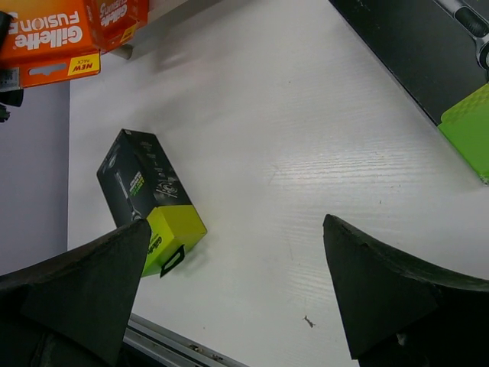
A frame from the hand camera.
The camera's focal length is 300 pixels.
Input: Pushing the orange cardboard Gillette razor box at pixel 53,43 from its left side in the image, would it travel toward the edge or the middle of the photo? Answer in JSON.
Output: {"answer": "the middle"}
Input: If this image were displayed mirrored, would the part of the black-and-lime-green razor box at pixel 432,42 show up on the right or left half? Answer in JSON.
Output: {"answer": "left"}
